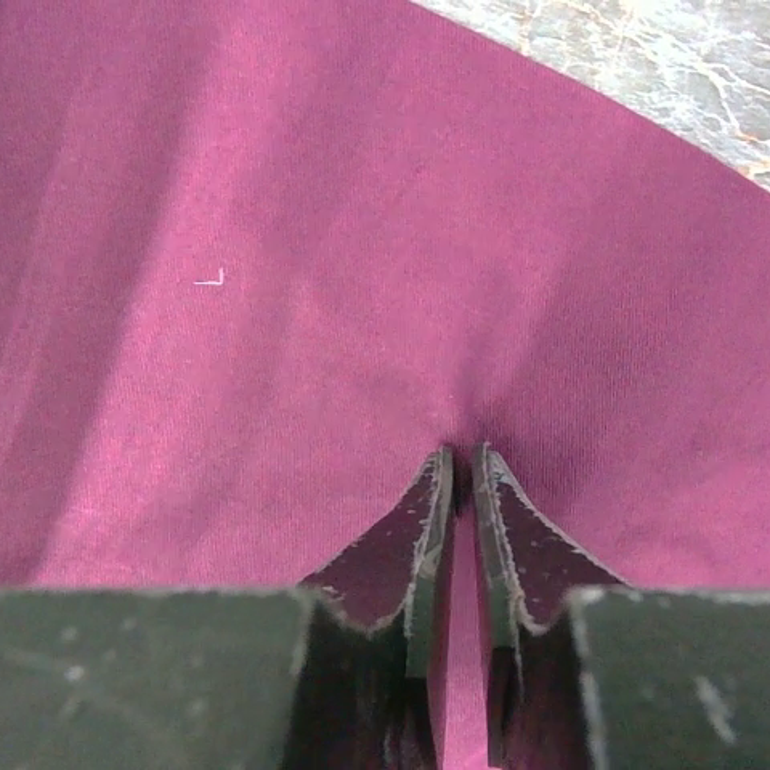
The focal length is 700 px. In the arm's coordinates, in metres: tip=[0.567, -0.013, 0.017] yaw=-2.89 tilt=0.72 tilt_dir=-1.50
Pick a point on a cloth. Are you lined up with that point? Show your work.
Cloth: at (518, 281)
Spot straight below the gripper: (460, 459)
Error right in the image ≈ 0.012 m
Error up in the image ≈ 0.039 m
Image right, in the arm's axes = (cos(yaw), sin(yaw)) = (cos(-2.89), sin(-2.89)) = (-0.969, -0.249)
Image up, in the arm's axes = (-sin(yaw), cos(yaw)) = (0.249, -0.969)
Move = error right × image right + error up × image up = 0.012 × (-0.969, -0.249) + 0.039 × (0.249, -0.969) = (-0.002, -0.041) m
New position = tip + move = (0.567, -0.013) + (-0.002, -0.041) = (0.565, -0.054) m
Length of the move = √((-0.002)² + (-0.041)²) = 0.041 m
Lined up (within 0.02 m)? 0.041 ≥ 0.02, so no
